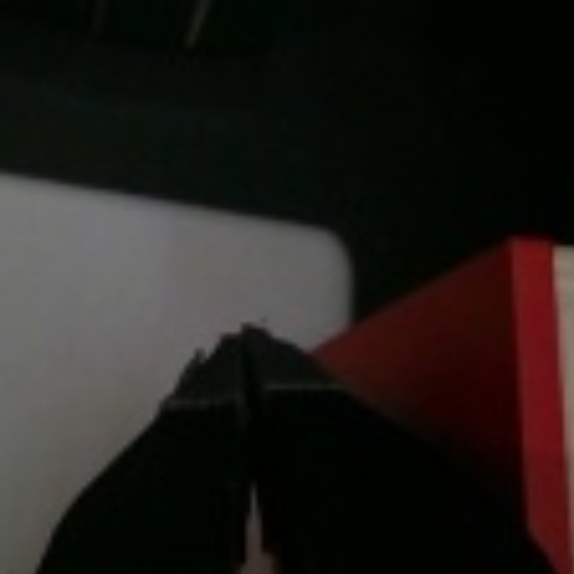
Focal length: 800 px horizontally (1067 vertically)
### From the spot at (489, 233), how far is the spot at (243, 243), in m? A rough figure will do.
roughly 0.08 metres

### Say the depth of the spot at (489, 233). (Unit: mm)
Roughly 257 millimetres from the viewpoint.

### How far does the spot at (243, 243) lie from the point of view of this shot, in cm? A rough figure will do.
Looks like 23 centimetres.

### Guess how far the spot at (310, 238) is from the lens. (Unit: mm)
It's about 235 millimetres away.

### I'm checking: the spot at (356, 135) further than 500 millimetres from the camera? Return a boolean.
false

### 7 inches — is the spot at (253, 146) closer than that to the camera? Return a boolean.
false

